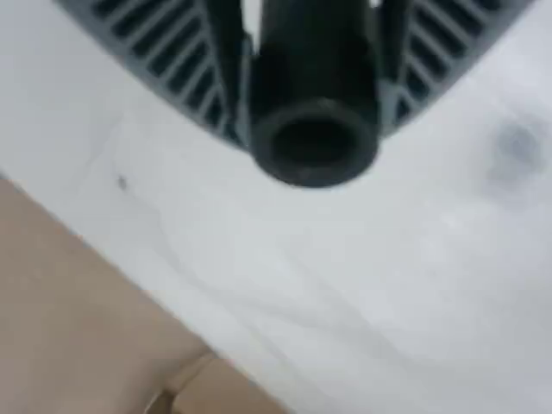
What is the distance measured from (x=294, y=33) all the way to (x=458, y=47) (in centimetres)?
3.2

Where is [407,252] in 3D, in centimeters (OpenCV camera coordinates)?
(12.4, 4.7, 35.8)

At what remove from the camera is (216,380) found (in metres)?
0.305

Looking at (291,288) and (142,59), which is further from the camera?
(291,288)

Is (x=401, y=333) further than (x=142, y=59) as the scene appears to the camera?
Yes

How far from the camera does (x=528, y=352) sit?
0.341 metres

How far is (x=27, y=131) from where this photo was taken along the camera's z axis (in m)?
0.349

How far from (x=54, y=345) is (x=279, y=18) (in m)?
0.307

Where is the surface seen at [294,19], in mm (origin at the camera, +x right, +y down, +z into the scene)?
(5, -38, 81)

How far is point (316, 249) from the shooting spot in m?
0.349

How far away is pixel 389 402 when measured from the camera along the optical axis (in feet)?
1.035

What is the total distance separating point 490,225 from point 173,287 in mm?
284

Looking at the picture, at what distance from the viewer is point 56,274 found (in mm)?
314

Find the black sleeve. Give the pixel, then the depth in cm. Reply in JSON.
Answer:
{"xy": [314, 143], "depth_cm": 8.5}

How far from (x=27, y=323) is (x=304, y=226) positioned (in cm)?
23.3

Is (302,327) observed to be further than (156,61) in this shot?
Yes

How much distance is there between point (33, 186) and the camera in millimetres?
335

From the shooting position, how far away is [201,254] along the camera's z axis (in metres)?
0.335
